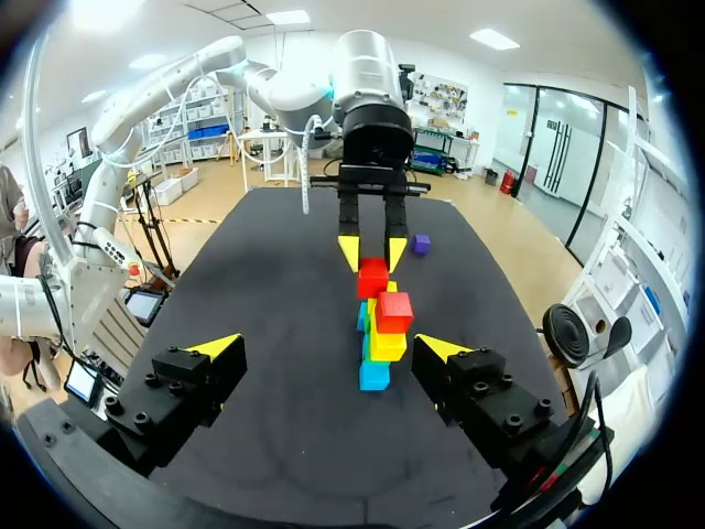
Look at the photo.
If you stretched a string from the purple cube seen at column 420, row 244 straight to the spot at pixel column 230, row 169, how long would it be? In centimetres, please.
368.7 centimetres
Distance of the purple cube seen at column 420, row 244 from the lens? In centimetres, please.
46.9 centimetres
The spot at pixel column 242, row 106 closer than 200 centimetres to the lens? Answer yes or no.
no
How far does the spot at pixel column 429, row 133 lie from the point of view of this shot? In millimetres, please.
3590 millimetres
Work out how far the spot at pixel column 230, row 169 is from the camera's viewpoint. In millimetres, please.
3304 millimetres
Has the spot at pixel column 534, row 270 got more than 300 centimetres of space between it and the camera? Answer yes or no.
no
